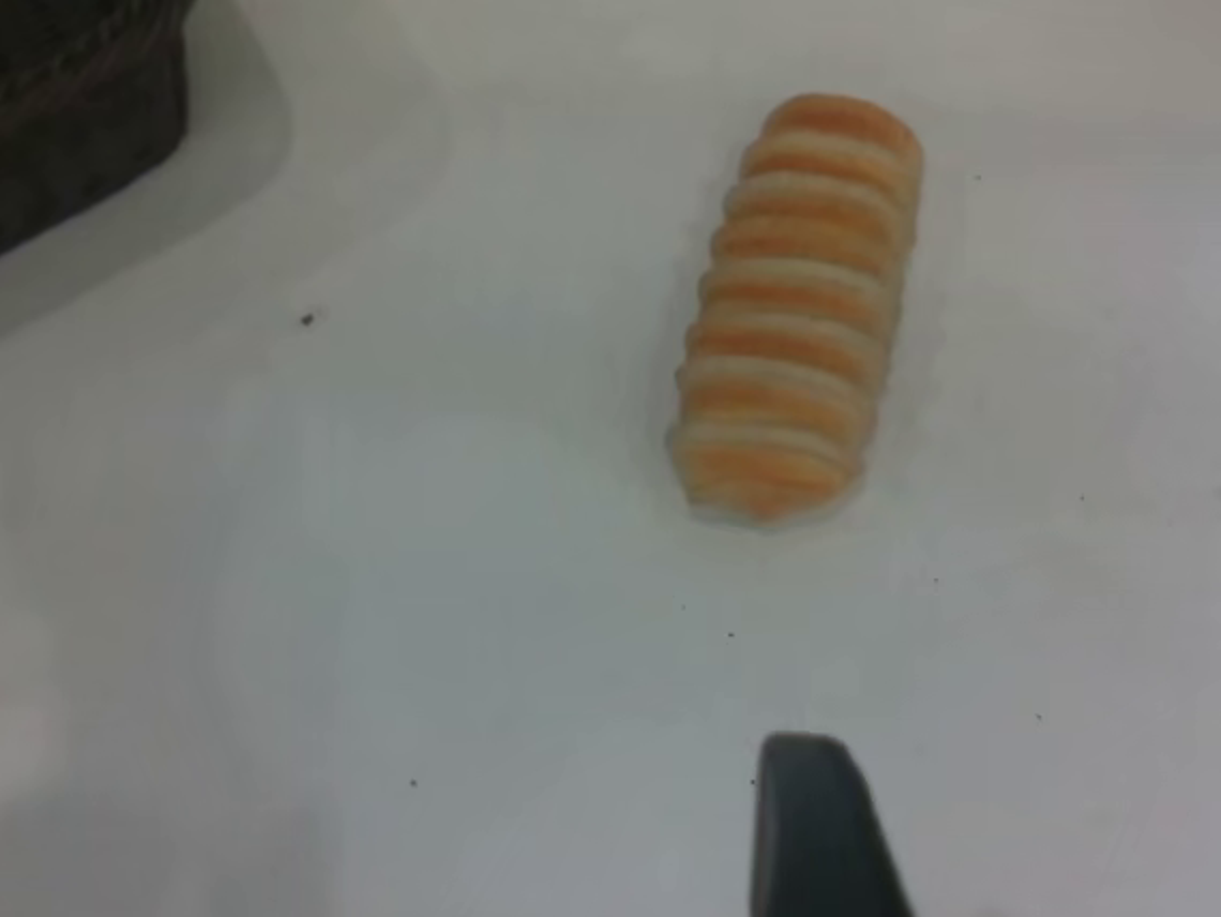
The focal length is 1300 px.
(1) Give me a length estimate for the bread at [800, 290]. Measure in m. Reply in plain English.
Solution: Around 0.145 m, longest side.
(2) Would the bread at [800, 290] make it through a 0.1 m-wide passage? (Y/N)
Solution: Y
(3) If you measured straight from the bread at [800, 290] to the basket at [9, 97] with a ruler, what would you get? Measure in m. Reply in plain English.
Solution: Just about 0.270 m.
